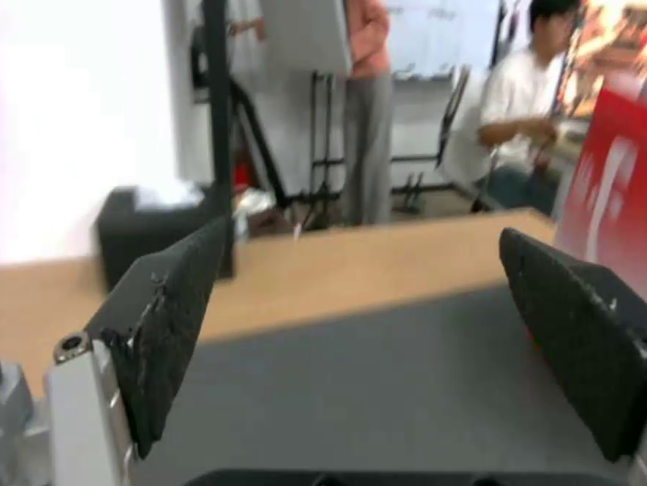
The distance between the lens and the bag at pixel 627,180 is 13.8 in.
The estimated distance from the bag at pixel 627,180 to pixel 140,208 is 25.2 in.
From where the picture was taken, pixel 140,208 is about 22.4 in away.
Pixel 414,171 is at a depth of 132.1 in.
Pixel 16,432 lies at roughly 2.8 in from the camera.
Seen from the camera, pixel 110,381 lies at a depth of 2.9 in.
